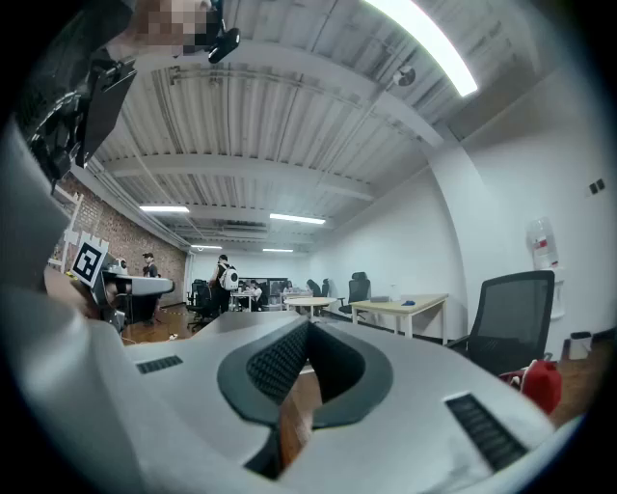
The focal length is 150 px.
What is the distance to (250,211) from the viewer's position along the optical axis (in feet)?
11.714

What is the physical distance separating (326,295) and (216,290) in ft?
10.243

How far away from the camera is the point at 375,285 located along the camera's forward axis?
9.217 ft

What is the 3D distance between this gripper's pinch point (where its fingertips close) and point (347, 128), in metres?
2.277

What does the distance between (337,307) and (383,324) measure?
1767mm

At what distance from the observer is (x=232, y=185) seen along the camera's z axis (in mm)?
2662

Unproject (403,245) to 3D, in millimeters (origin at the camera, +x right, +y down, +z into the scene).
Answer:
(1623, 28, 2245)

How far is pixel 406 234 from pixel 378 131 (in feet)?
5.488

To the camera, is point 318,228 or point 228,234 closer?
point 228,234

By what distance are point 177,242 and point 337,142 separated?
631.5 cm

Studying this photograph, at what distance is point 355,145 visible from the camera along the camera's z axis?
1902mm

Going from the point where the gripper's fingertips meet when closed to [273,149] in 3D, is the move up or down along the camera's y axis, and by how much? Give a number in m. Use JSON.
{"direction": "up", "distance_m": 1.492}

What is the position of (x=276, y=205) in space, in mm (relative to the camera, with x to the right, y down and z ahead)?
(-825, -980, 3548)

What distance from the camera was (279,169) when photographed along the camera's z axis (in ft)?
7.132

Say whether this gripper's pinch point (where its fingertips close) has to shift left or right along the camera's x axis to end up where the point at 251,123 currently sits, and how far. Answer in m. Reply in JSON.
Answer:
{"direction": "left", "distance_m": 0.741}

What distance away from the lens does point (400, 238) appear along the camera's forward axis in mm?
2302

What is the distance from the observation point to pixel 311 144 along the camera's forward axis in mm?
1898

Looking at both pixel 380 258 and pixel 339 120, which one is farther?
pixel 380 258

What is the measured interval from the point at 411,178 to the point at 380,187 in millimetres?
677

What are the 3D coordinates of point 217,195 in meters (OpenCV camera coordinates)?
(-2.087, -1.107, 2.910)

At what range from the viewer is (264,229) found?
175.89 inches

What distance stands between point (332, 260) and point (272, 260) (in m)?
2.507

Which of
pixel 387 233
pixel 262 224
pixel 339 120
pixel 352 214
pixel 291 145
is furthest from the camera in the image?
pixel 262 224

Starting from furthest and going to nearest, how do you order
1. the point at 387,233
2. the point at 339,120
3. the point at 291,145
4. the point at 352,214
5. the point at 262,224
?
the point at 262,224 → the point at 352,214 → the point at 387,233 → the point at 291,145 → the point at 339,120

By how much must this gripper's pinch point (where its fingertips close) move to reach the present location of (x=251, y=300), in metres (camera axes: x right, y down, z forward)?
(-1.944, 1.859, 4.433)

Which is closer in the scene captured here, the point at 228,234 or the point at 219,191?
the point at 219,191

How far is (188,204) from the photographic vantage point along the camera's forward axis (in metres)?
3.052
